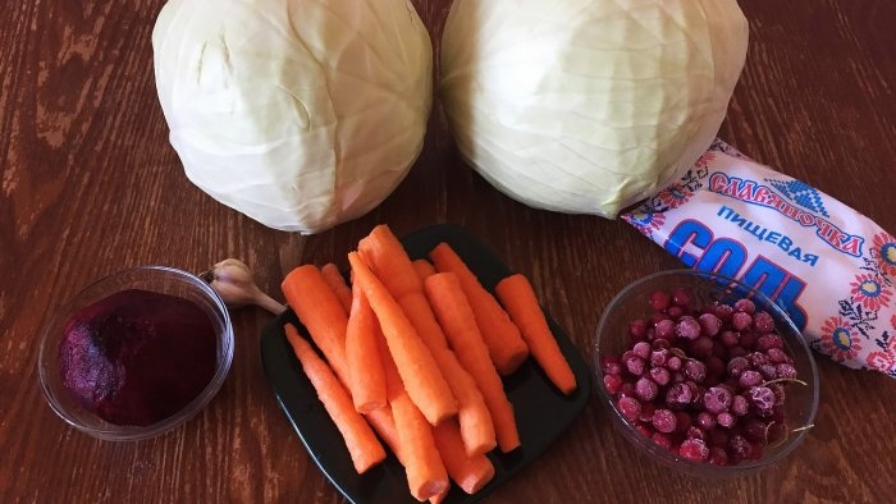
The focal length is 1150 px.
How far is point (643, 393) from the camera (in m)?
0.711
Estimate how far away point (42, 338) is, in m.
0.737
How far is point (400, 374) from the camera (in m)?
0.714
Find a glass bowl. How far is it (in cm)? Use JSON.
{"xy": [700, 298], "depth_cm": 78.7}
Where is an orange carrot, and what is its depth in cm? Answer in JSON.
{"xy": [472, 352], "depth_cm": 73.5}
